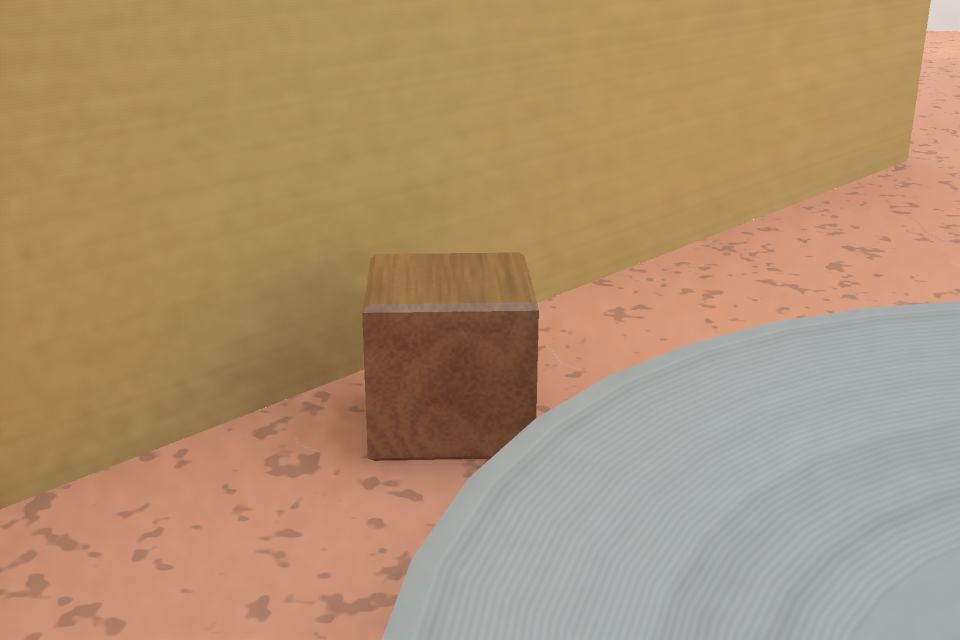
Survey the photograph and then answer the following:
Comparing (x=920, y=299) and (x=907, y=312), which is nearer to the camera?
(x=907, y=312)

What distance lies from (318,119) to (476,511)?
98 millimetres

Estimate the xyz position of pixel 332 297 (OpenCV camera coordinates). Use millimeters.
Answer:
(-30, -5, 223)

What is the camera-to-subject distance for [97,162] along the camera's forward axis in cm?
17.9

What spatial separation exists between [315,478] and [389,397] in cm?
1.9

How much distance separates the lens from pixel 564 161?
26.6 cm

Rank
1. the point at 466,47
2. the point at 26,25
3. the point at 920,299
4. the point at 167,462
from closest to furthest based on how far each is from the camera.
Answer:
the point at 26,25, the point at 167,462, the point at 466,47, the point at 920,299

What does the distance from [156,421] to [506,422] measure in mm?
63

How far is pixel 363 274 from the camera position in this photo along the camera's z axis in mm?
228

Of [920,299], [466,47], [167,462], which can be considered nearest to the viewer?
[167,462]

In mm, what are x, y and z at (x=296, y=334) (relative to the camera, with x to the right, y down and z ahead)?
(-36, 3, 218)

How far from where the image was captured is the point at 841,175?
0.378m

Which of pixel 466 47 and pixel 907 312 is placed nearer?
pixel 907 312

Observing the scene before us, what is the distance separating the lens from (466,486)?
0.476 ft

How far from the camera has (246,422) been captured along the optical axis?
21.1cm

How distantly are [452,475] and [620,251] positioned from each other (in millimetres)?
118

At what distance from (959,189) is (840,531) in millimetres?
253

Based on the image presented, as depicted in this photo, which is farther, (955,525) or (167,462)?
(167,462)

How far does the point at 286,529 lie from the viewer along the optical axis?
0.578ft

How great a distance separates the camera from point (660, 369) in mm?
181

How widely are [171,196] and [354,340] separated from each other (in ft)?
0.179

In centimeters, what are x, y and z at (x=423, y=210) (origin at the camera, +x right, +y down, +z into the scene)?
(-1.2, -2.3, 23.6)

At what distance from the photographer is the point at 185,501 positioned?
0.184 meters
